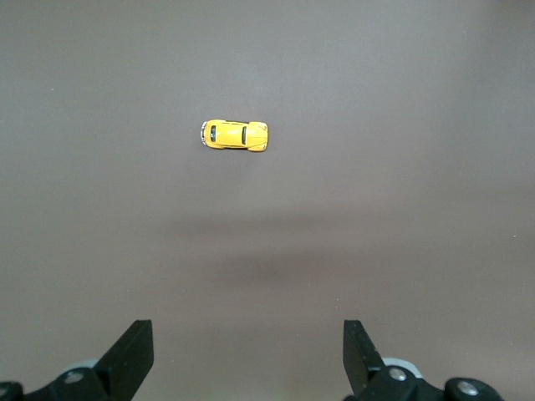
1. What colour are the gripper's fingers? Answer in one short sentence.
The gripper's fingers are black.
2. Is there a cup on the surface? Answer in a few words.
No, there's no cup.
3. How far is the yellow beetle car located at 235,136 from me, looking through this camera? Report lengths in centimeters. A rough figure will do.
52 cm
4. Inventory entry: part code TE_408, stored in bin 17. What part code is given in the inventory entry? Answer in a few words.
TE_408
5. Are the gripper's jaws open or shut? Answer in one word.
Open
